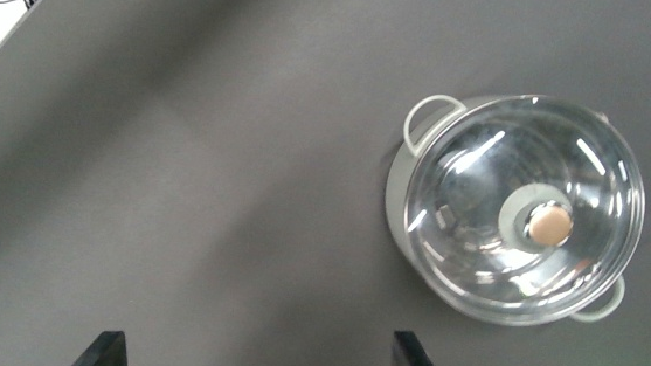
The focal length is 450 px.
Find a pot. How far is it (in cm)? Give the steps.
Pixel: (514, 194)
Edges: (514, 97), (514, 324)
Span in pixels = 324 - 97 = 227 px
True span ≈ 23.6 cm
Distance from the camera = focal length × true span / span in pixels = 450 × 23.6 / 227 = 46.8 cm
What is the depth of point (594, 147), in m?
0.473
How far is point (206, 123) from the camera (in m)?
0.607
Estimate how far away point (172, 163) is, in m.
0.618
